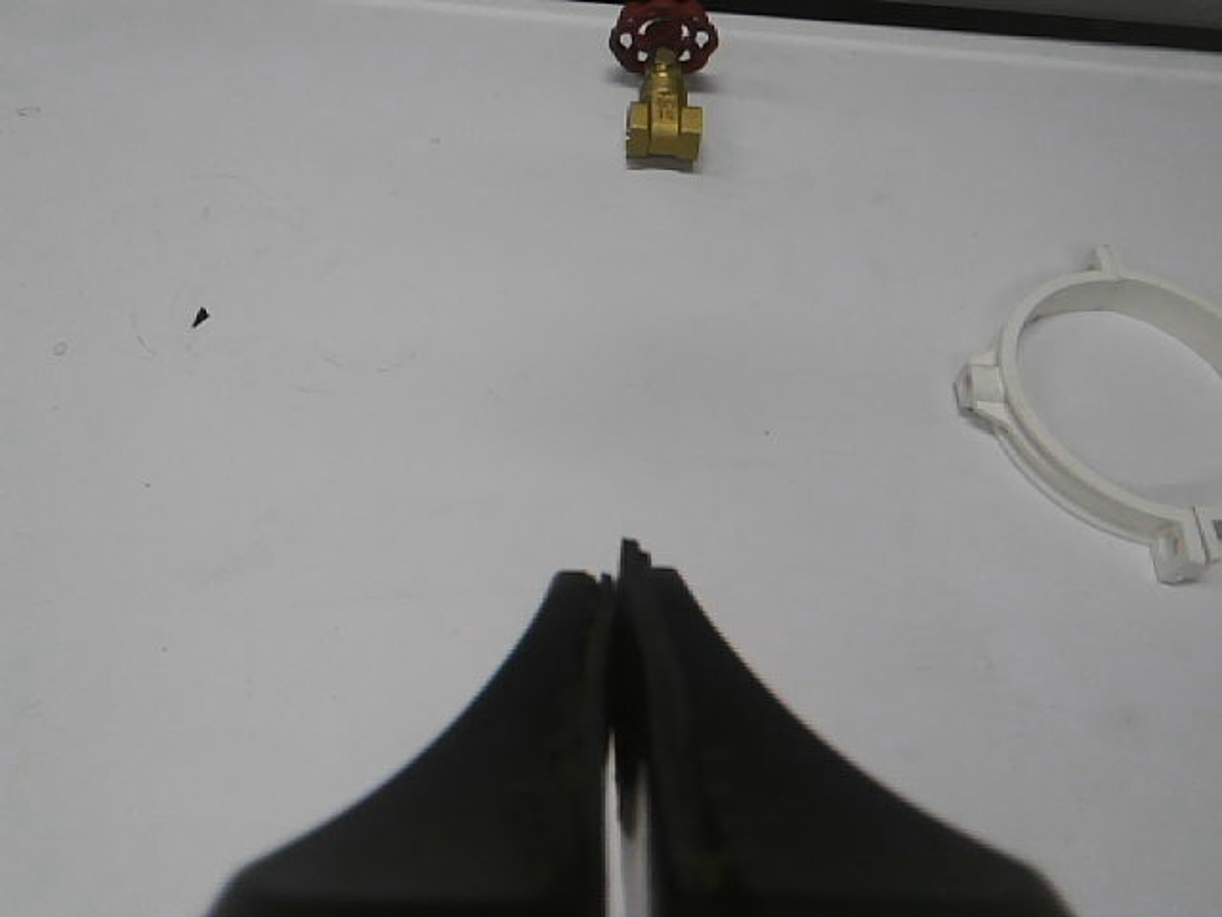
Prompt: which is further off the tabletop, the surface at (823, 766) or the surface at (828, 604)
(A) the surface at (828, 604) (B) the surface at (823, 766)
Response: (B)

